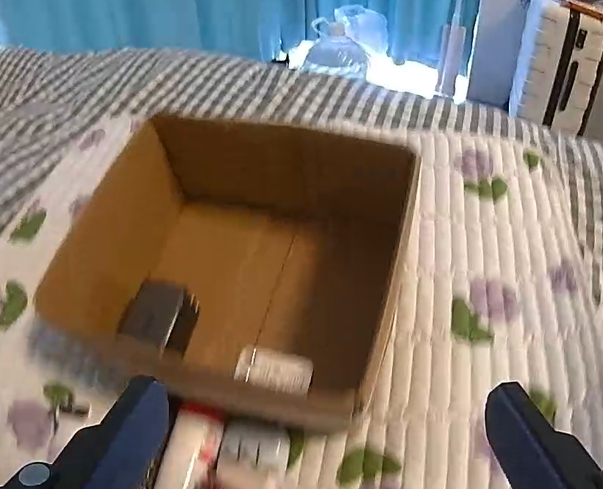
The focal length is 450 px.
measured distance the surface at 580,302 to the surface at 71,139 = 22 inches.
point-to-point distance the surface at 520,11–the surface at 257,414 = 80 inches.
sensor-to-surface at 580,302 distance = 12 inches.
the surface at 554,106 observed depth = 58 inches.
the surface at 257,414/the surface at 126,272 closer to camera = The surface at 257,414.
